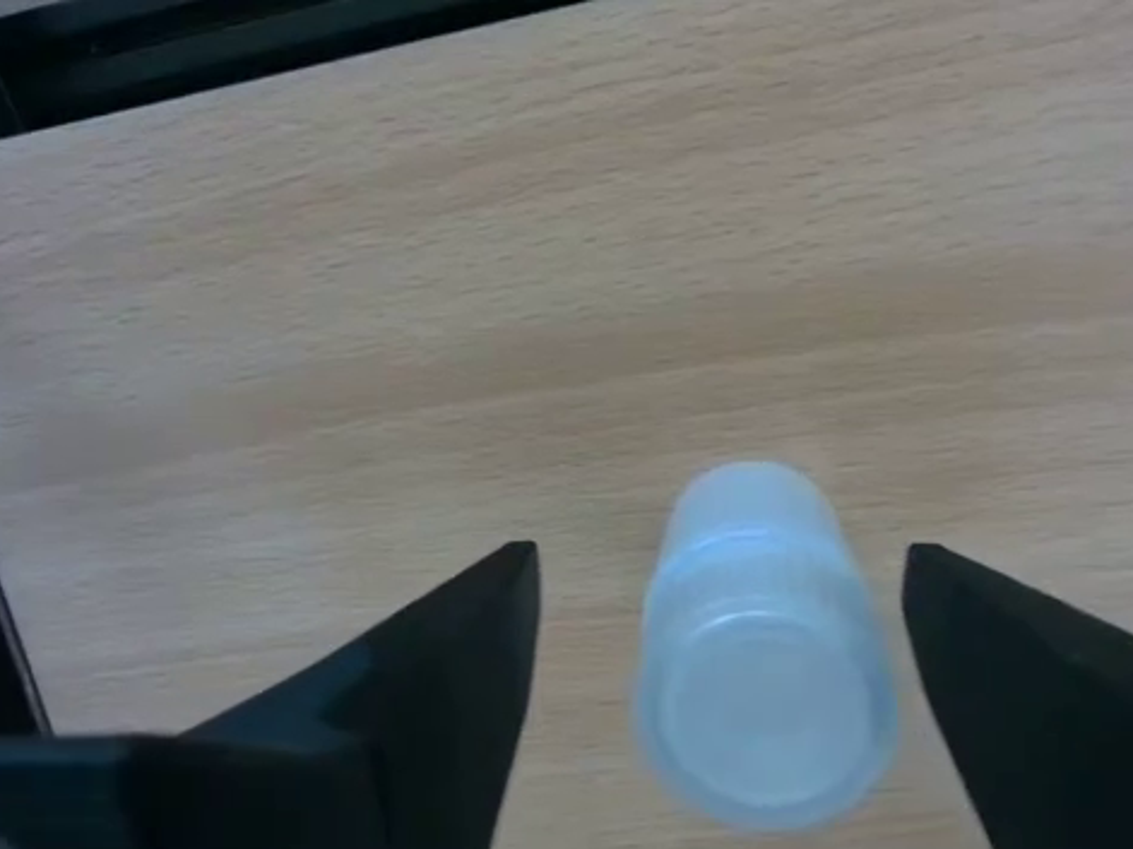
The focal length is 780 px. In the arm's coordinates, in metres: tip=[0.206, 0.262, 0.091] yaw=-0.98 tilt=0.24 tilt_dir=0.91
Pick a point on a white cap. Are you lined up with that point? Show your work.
White cap: at (768, 705)
Going straight down, the gripper lands at: (725, 576)
Gap right in the image ≈ 0.004 m
Gap up in the image ≈ -0.009 m
Image right, in the arm's axes = (cos(yaw), sin(yaw)) = (cos(-0.98), sin(-0.98)) = (0.557, -0.830)
Image up, in the arm's axes = (-sin(yaw), cos(yaw)) = (0.830, 0.557)
Move = gap right × image right + gap up × image up = 0.004 × (0.557, -0.830) + (-0.009) × (0.830, 0.557) = (-0.005, -0.008) m
New position = tip + move = (0.206, 0.262) + (-0.005, -0.008) = (0.201, 0.254) m
Length of the move = √((-0.005)² + (-0.008)²) = 0.009 m
Lined up (within 0.02 m)? 0.009 < 0.02, so yes
